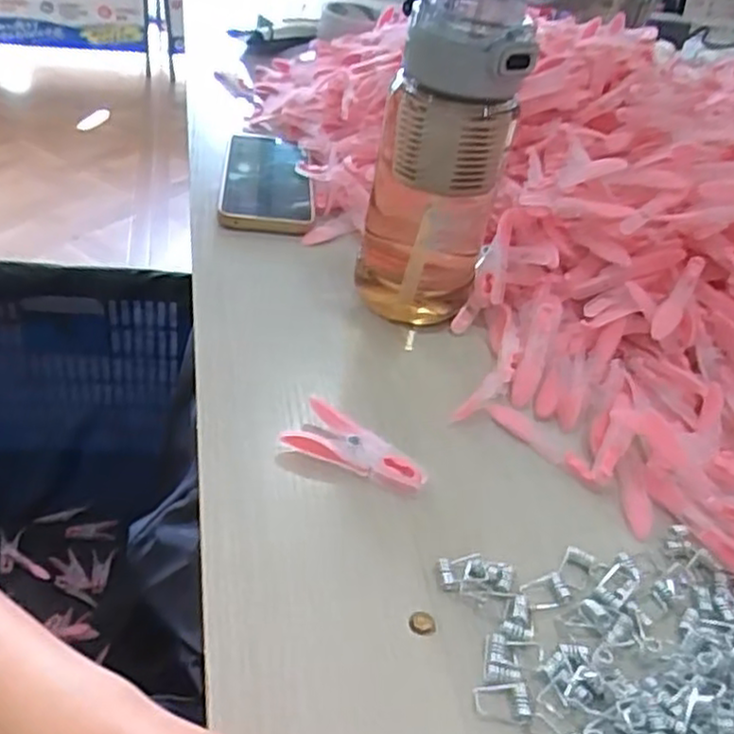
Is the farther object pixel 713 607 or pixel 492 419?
pixel 492 419

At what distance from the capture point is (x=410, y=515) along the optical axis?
1.229 feet

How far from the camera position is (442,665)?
12.43 inches

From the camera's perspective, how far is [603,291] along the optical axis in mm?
490

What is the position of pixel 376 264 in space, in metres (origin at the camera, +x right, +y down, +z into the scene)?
(0.007, -0.074, 0.525)

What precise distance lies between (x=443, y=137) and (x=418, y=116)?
0.079 ft

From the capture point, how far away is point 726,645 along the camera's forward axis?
329 millimetres

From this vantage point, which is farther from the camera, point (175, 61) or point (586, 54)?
point (175, 61)

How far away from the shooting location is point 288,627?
0.32m

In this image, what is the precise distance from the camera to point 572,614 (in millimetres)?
340

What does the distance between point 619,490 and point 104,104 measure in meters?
2.40

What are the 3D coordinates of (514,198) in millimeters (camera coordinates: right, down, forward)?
(108, -124, 535)

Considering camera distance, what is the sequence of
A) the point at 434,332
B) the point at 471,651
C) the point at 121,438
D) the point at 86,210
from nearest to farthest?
the point at 471,651, the point at 434,332, the point at 121,438, the point at 86,210

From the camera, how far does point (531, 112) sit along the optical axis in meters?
0.58

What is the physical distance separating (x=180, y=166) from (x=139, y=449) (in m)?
1.06

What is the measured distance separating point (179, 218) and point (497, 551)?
1.73 meters

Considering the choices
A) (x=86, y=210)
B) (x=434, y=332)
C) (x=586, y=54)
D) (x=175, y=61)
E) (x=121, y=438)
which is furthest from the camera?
(x=175, y=61)

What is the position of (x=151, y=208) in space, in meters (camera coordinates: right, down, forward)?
(-0.572, -0.421, 1.914)

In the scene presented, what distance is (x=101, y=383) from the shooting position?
1.17 m

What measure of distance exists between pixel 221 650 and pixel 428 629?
91 millimetres

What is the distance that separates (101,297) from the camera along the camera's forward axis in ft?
3.55

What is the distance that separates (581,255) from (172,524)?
504mm

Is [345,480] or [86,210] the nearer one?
[345,480]
